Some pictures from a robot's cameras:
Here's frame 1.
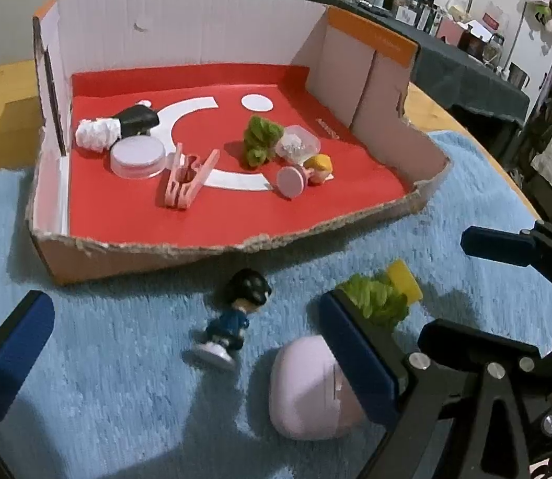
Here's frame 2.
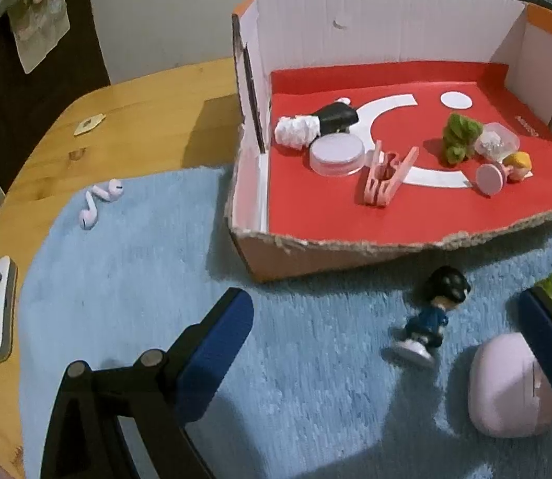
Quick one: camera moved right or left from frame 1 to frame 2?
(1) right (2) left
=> (2) left
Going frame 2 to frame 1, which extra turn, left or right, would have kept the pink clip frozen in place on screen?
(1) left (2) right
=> (1) left
